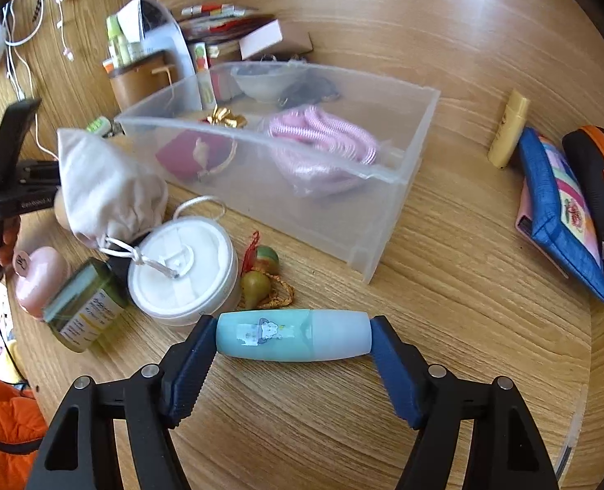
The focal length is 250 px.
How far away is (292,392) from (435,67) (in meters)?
0.363

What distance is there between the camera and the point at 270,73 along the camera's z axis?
0.242 meters

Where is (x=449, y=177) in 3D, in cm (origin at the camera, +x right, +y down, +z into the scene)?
(14.6, -6.8, 21.5)

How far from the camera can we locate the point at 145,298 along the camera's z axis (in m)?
0.113

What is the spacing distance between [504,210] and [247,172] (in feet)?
0.774

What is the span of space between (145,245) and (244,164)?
0.076 m

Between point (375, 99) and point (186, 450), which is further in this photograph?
point (375, 99)

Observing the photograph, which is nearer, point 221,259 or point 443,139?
point 221,259

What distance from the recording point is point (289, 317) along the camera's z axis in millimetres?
107

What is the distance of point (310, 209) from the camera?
13.5 centimetres

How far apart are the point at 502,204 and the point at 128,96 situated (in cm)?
47.8

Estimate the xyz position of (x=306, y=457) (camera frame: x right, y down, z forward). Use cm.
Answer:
(0.3, 10.2, 9.0)

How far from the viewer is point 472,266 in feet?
0.506

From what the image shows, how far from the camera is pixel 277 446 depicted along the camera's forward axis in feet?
0.308

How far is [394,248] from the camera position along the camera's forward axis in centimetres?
16.6

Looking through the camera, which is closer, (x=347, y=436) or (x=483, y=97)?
(x=347, y=436)

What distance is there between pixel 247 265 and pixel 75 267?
0.550 ft

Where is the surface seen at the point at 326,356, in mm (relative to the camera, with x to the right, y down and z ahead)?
(11, 48, 103)

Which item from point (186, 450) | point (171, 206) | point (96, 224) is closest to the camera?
point (186, 450)

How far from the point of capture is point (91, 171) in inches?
4.46

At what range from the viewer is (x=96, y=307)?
0.106m

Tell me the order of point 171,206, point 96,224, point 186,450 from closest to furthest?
1. point 186,450
2. point 96,224
3. point 171,206

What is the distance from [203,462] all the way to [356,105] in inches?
11.89
